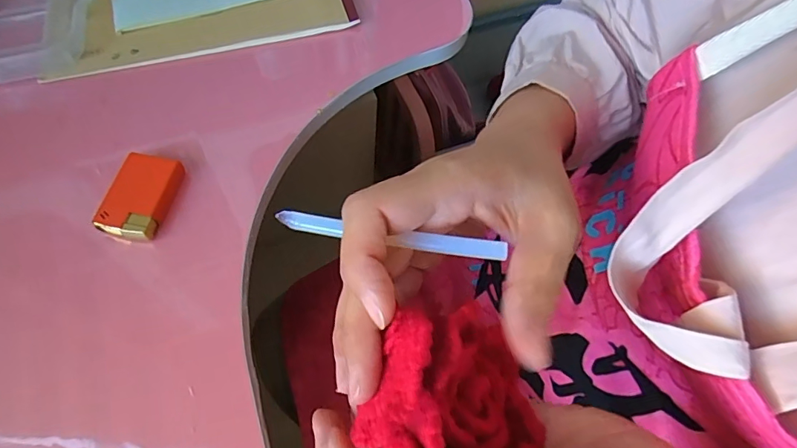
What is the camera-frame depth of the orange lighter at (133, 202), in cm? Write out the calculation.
Edges: (163, 156), (118, 238)
Physical size across the view ~ 6.1 cm
Apparent size = sqrt((163 - 118)**2 + (238 - 156)**2) = 94 px
Focal length ~ 450 px
Distance from the camera = focal length * physical size / apparent size = 450 * 6.1 / 94 = 29.2 cm
